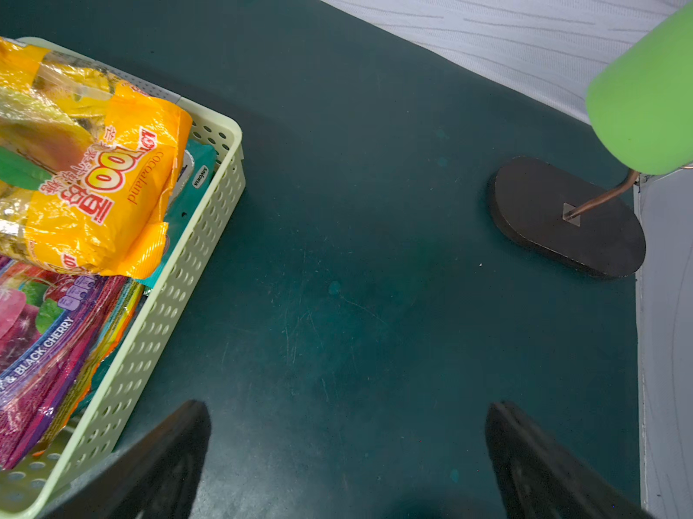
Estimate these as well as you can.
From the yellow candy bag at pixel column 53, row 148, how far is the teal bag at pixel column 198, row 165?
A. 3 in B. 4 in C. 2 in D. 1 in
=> B.
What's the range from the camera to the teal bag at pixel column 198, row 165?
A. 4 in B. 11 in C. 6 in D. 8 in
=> B.
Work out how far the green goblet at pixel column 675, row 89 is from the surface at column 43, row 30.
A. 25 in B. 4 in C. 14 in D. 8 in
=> A.
